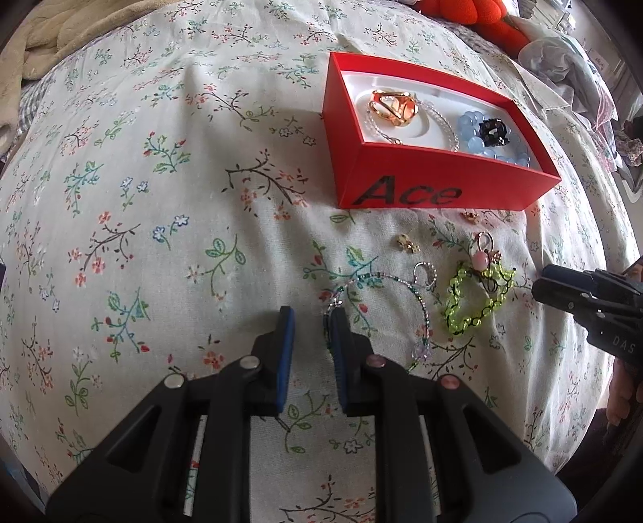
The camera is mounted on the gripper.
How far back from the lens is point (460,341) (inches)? About 4.9 in.
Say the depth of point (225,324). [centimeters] 11.5 cm, roughly.
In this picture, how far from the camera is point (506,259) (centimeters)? That's 13.9 cm.
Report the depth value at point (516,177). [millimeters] Roughly 112 mm.
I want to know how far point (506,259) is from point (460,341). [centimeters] Around 7.3 cm, point to point.
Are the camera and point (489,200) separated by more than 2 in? yes
